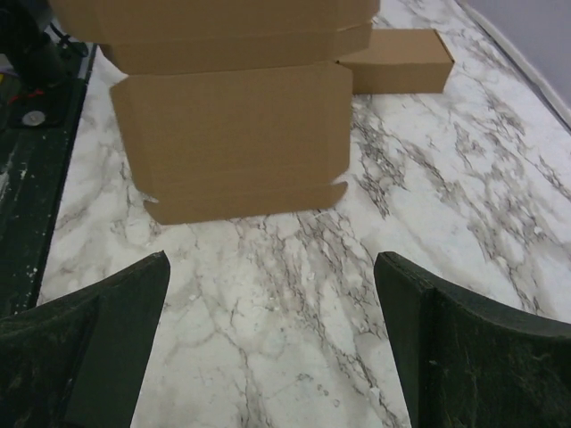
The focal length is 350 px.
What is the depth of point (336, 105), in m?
0.341
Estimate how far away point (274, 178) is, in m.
0.375
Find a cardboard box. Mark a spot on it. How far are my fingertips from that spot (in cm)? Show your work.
Where the fingertips would meet: pixel (271, 258), depth ≈ 14.9 cm
Cardboard box: pixel (405, 61), depth ≈ 51.1 cm
Forward = object depth - fingertip depth = 51.1 - 14.9 = 36.2 cm
Right of the fingertips ≈ 18.0 cm
Down from the fingertips ≈ -24.3 cm
Straight-line distance = sqrt(forward^2 + right^2 + down^2) = sqrt(36.2^2 + 18.0^2 + (-24.3)^2) = 47.2 cm
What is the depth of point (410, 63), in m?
0.511
